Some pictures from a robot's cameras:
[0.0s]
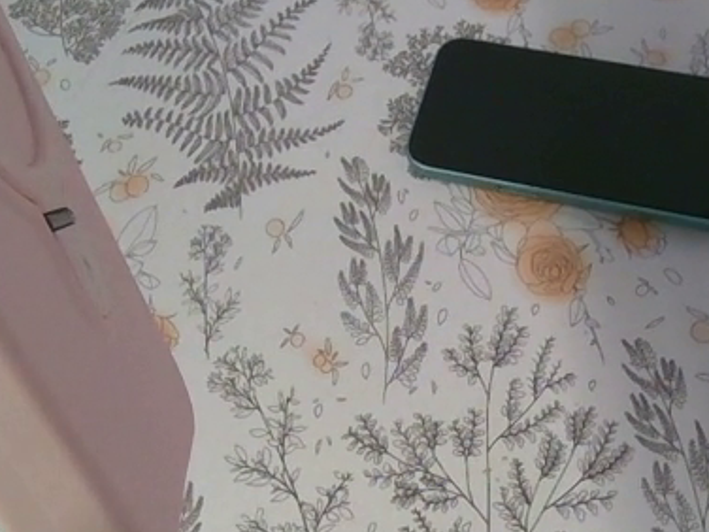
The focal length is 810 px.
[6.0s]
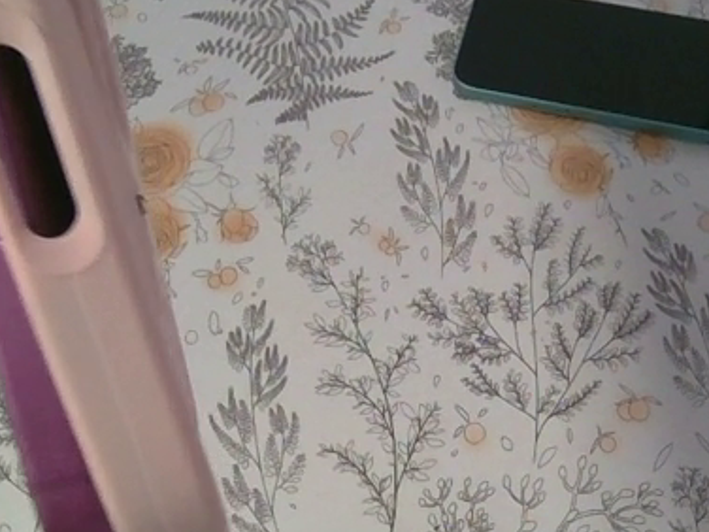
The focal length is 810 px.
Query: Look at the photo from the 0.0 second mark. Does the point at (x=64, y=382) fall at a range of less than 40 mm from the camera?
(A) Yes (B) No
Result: B
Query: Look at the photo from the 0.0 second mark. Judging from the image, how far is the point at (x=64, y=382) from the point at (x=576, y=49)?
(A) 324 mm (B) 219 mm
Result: A
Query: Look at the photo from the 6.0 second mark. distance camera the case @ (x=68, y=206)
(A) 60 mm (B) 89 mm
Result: B
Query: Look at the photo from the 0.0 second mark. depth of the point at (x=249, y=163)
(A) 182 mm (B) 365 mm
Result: B
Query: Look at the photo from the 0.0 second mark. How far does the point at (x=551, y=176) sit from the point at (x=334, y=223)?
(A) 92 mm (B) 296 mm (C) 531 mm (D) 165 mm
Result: A
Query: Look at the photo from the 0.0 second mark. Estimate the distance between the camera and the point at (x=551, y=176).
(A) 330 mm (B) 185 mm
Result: A
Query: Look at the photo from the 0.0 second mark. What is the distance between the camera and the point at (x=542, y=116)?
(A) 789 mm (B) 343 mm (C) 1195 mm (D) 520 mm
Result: B
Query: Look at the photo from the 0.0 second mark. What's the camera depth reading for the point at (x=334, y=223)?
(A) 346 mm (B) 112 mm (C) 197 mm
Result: A
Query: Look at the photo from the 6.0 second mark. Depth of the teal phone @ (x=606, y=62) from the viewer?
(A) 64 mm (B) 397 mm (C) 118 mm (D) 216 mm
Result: B
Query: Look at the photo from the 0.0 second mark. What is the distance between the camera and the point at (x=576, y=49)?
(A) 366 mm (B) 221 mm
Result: A
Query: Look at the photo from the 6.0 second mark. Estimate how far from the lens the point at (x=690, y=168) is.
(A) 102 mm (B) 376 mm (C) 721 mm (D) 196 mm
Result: B
